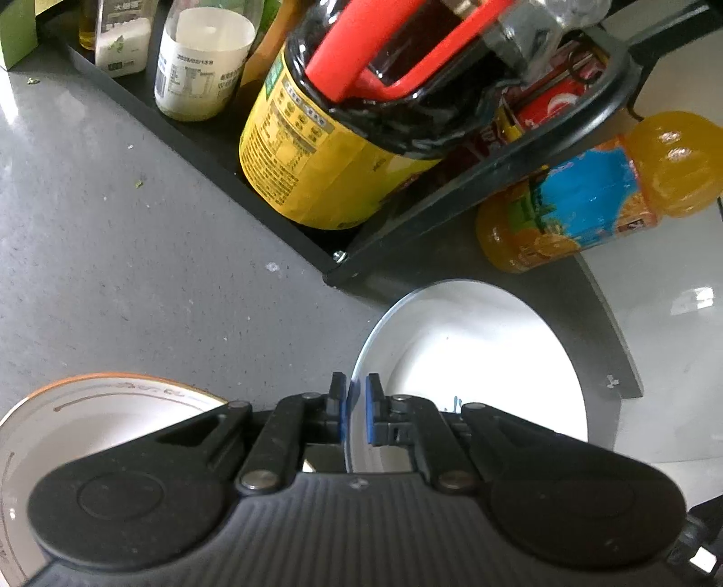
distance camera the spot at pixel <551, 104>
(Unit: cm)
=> 18.0
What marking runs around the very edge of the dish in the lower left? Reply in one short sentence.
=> A thin orange-brown line runs around its edge.
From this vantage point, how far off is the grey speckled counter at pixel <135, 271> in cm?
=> 15.5
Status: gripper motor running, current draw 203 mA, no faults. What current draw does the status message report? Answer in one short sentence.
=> The reported current draw is 203 mA.
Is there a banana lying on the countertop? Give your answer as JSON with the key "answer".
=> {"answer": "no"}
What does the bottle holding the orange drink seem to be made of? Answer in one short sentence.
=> It seems to be made of clear plastic.
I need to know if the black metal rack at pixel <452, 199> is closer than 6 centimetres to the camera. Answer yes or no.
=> No
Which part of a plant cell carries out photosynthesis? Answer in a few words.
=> The chloroplast
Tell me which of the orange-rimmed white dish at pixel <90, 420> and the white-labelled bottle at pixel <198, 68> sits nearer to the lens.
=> orange-rimmed white dish
